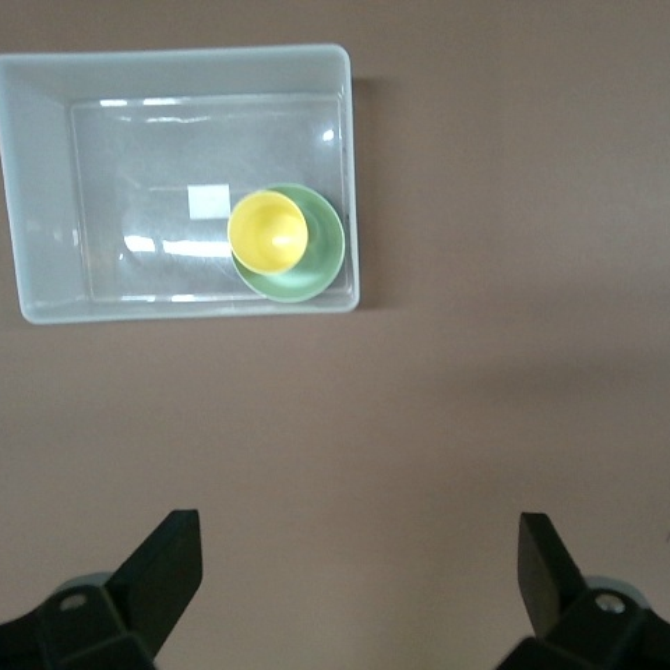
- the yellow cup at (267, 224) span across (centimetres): 7.2
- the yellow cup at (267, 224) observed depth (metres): 0.508
